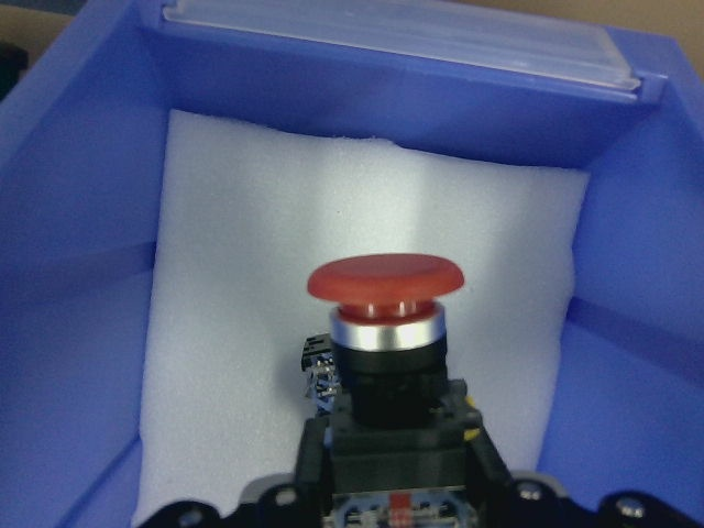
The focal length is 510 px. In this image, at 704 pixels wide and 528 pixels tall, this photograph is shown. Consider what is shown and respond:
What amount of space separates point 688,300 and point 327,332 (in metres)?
0.127

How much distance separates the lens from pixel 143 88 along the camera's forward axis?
6.73 inches

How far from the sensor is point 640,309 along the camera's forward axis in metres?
0.171

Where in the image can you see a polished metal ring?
(389, 328)

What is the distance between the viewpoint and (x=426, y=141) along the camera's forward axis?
20.5cm

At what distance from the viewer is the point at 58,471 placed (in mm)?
152

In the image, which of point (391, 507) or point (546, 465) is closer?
point (391, 507)

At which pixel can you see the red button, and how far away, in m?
(385, 279), 0.140 m

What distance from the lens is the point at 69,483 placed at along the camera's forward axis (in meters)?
0.159

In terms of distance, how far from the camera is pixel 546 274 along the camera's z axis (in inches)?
8.36

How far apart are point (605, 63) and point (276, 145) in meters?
0.121

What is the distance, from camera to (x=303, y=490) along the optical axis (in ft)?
0.379

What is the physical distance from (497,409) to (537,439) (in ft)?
0.072

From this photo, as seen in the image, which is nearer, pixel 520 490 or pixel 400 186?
pixel 520 490

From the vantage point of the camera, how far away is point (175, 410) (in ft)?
0.692

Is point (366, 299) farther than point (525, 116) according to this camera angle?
No

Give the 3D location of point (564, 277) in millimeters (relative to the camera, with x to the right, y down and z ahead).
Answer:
(87, 6, 212)

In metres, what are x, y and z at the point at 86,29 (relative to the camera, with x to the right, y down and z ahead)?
(-0.077, -0.067, 0.146)

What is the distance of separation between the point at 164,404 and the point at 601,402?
0.557ft
